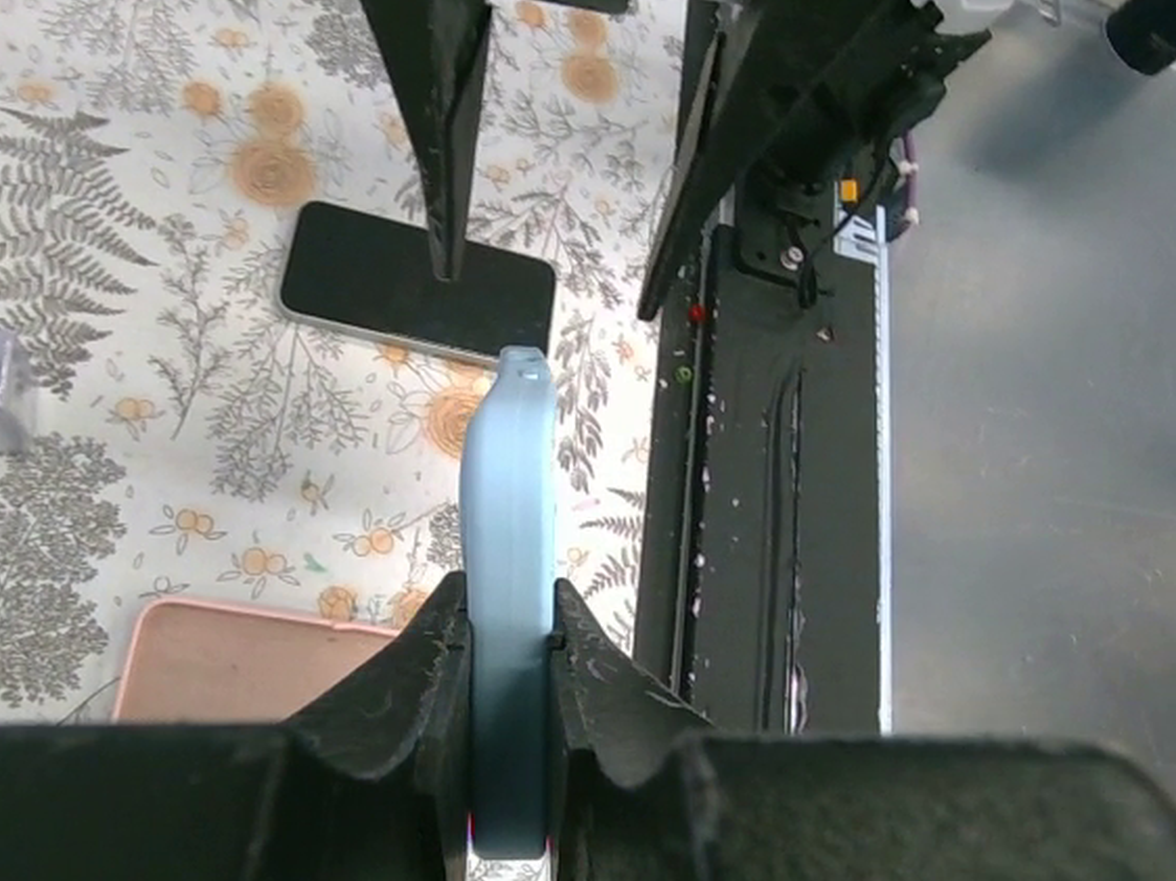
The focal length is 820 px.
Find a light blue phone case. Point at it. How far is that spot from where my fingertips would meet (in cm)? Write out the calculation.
Where the fingertips would meet: at (509, 597), depth ≈ 14.9 cm
Light blue phone case: at (509, 436), depth ≈ 11.0 cm
Ahead = object depth - fingertip depth = 11.0 - 14.9 = -3.9 cm
Right of the fingertips ≈ 0.1 cm
Down from the fingertips ≈ -2.7 cm
Distance = sqrt(ahead^2 + right^2 + down^2) = sqrt((-3.9)^2 + 0.1^2 + (-2.7)^2) = 4.7 cm
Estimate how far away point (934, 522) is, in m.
0.51
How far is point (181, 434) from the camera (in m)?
0.39
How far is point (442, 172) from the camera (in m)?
0.21
